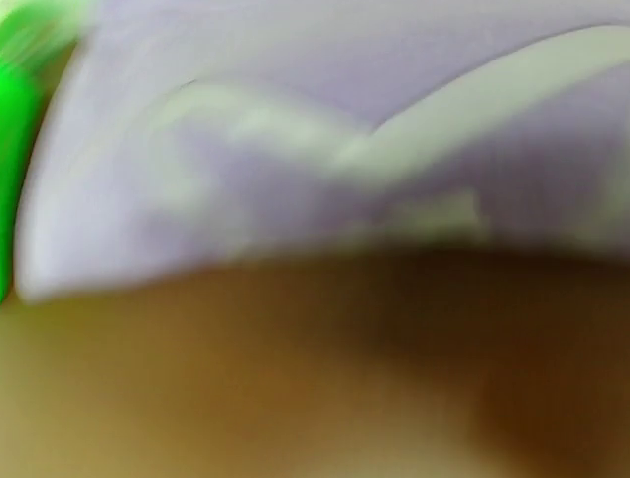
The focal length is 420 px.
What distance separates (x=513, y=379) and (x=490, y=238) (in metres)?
0.041

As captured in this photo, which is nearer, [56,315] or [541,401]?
[541,401]

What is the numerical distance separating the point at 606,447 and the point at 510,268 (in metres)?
0.063

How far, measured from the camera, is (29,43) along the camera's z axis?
0.270 meters

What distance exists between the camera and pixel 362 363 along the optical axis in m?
0.126

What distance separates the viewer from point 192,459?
5.98 inches

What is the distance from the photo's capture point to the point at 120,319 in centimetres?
18.3

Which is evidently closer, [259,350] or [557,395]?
[557,395]

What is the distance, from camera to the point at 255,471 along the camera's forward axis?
13.7 centimetres

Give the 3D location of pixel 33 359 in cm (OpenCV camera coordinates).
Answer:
(-19.8, 7.7, 23.1)

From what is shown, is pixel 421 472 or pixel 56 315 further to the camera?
pixel 56 315

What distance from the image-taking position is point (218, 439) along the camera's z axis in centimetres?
14.7

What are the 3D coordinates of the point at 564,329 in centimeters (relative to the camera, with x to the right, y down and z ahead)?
(7.0, 2.4, 10.0)

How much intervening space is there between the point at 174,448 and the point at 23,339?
0.176 meters

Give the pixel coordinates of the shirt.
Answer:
[388,105]

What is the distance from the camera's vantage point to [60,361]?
0.211m

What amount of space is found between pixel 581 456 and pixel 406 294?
7.6 centimetres

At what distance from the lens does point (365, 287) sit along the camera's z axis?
0.130m
